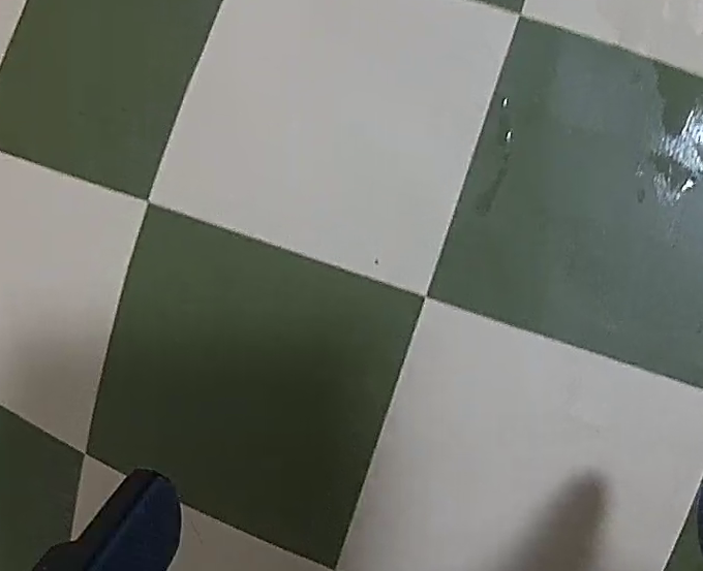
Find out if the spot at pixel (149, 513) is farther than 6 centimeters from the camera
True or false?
True

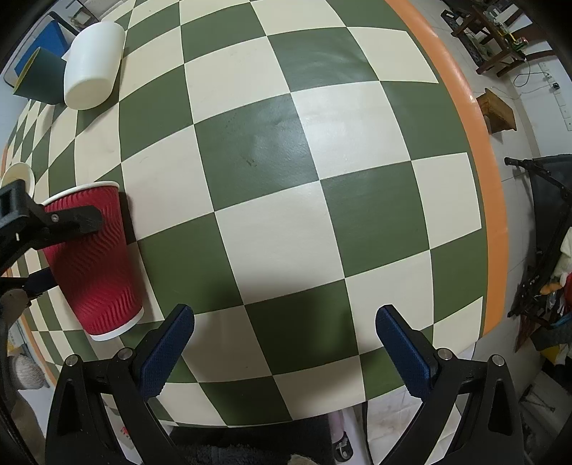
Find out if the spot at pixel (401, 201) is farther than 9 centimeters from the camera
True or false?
True

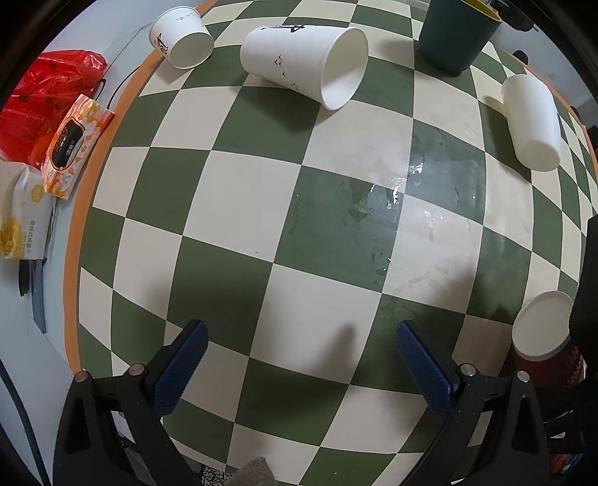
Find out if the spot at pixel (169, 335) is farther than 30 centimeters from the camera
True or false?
False

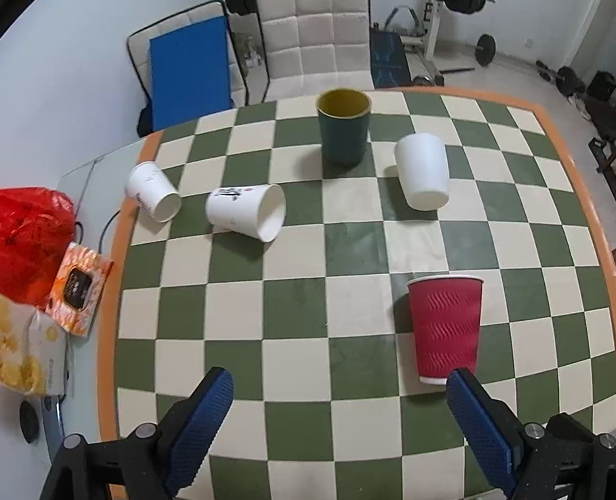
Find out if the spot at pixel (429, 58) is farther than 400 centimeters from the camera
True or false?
False

